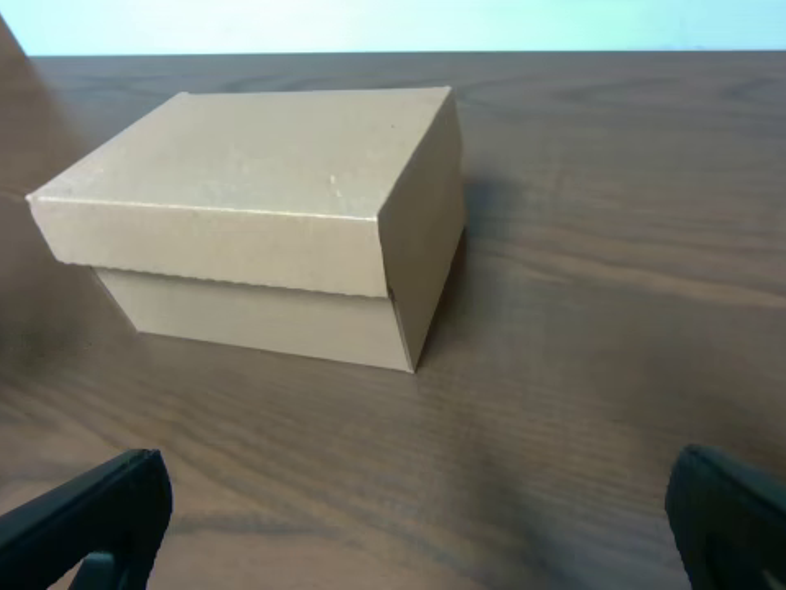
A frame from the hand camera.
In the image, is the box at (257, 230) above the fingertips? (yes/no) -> Yes.
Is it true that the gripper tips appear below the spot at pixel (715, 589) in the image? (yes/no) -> No.
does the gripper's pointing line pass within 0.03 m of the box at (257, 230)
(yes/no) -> No.
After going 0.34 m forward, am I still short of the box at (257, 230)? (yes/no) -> No.
